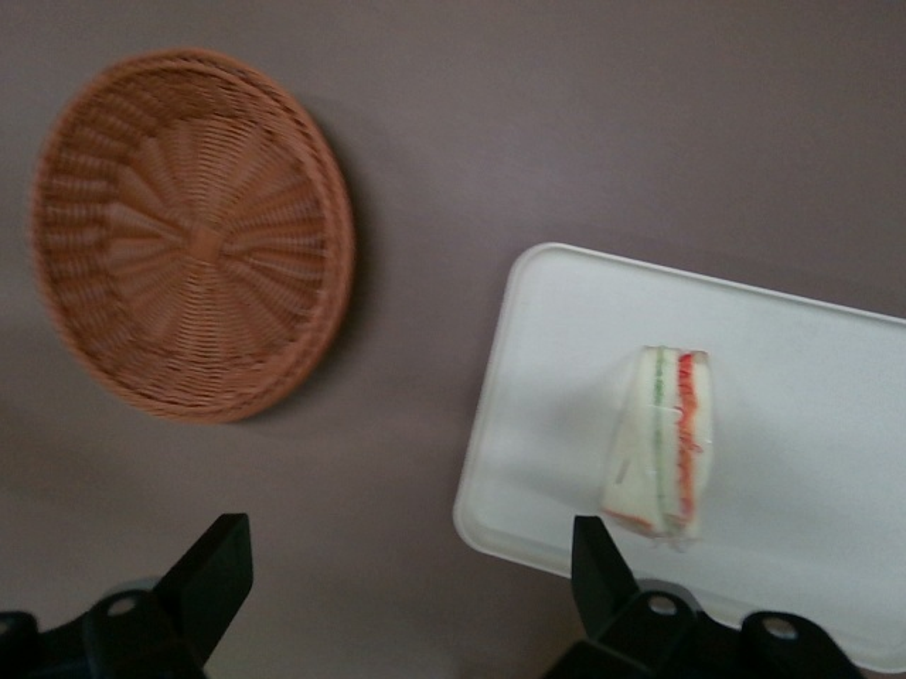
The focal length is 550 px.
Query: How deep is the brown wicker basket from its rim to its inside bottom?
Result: Approx. 1.8 in.
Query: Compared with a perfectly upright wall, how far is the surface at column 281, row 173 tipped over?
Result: Approx. 82 deg.
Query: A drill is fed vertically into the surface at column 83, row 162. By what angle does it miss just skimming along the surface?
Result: Approx. 34 deg.
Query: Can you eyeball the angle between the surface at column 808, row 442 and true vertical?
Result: Approx. 89 deg.
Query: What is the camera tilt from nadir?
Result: Approx. 13 deg.
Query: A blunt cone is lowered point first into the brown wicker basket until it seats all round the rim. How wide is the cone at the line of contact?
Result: Approx. 10.7 in.
